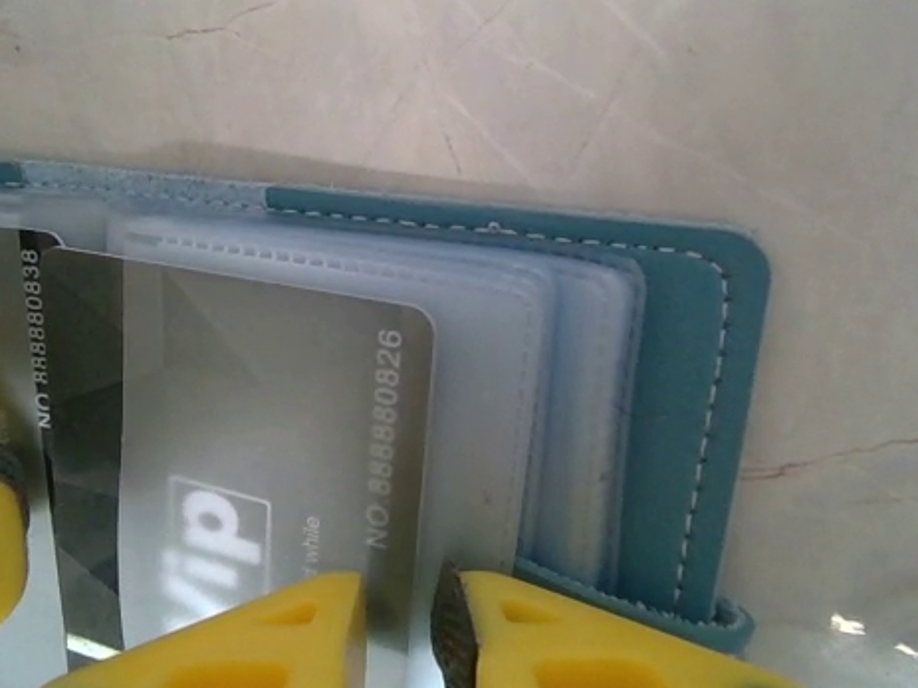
Q: Counting pixel columns from the left edge, does the grey credit card at (250,415) come after the middle column?
A: yes B: no
A: B: no
Q: If you pull the card holder at (688,415) toward the centre of the photo, on which side of it are you, right or left?
A: right B: left
A: B: left
